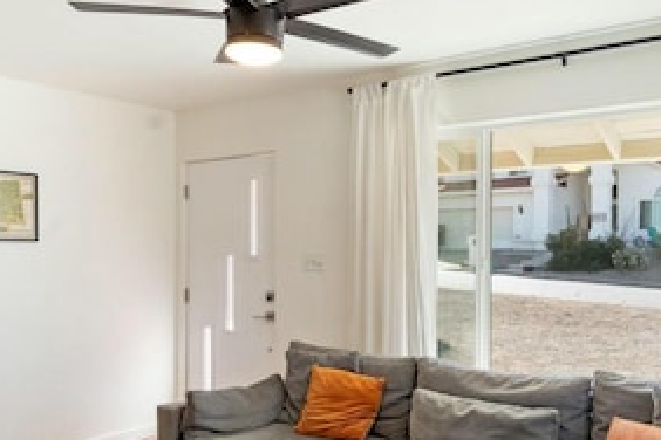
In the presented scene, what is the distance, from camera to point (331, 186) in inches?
181

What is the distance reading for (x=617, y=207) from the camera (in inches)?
140

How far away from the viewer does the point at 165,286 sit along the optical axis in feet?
17.9

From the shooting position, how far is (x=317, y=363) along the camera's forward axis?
387 centimetres

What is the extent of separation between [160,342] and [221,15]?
11.6ft

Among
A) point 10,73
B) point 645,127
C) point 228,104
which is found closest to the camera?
point 645,127

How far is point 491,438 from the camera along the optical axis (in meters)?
3.00

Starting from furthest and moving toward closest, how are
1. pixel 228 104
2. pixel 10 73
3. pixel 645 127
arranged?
pixel 228 104
pixel 10 73
pixel 645 127

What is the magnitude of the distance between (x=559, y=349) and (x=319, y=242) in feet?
5.72

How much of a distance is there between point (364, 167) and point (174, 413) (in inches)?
74.0

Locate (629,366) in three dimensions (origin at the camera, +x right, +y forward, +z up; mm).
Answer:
(1605, 3455, -788)

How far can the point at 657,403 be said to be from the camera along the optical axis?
2715 millimetres

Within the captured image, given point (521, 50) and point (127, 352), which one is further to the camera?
point (127, 352)

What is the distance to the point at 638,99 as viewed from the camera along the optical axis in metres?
3.39

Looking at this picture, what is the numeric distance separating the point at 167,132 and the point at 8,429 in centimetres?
247

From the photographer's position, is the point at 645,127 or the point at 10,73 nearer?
the point at 645,127

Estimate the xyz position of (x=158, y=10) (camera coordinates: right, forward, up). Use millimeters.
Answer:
(-586, 2376, 717)

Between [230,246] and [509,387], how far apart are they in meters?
2.62

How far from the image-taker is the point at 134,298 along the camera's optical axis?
5.24 metres

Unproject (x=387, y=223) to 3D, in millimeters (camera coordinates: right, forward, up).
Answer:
(367, 4131, -30)

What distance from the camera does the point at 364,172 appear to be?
169 inches

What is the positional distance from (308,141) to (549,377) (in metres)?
2.36

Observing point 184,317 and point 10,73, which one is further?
point 184,317
